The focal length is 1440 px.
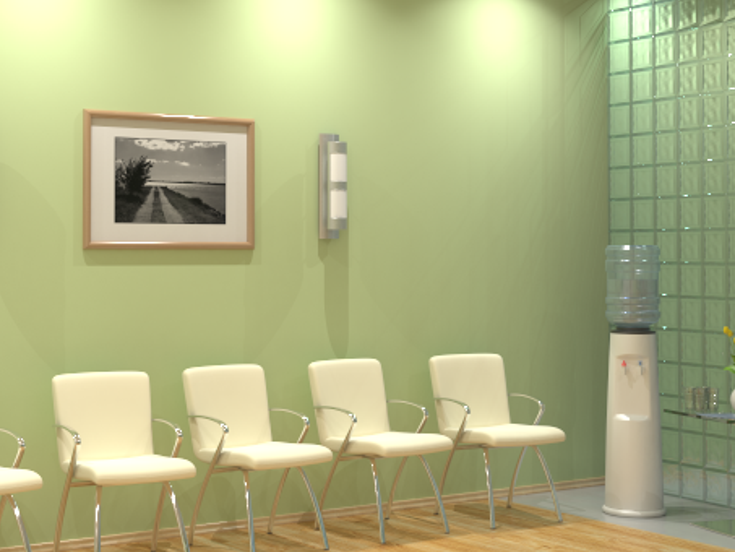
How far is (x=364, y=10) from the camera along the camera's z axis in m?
8.10

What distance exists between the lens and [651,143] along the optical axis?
29.3 feet

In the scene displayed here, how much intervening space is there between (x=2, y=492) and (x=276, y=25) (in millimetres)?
3015

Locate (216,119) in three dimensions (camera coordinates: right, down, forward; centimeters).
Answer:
(-79, -82, 752)

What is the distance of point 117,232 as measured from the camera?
7211 mm

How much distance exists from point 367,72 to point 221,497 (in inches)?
98.3

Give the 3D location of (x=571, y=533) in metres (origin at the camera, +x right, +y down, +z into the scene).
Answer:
(1.06, 1.34, 7.65)

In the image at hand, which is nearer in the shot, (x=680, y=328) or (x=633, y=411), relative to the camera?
(x=633, y=411)

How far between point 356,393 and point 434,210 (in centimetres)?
125

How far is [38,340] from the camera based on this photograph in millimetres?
6970

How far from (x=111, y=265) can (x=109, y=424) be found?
2.67 feet

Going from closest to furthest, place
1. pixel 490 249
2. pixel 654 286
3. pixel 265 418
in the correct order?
pixel 265 418 → pixel 654 286 → pixel 490 249

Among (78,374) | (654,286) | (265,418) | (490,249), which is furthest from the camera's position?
(490,249)

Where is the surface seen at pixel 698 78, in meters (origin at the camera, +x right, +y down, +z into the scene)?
(1.96, -1.17, 8.59)

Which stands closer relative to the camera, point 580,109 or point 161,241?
point 161,241

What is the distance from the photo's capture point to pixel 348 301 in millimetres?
8060

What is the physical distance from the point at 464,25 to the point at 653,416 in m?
2.51

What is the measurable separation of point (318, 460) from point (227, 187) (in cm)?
154

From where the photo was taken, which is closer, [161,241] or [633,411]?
[161,241]

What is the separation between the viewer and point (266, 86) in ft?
25.3

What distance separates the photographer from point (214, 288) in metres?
7.56

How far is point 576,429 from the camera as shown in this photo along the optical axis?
359 inches

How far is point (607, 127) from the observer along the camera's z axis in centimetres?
924
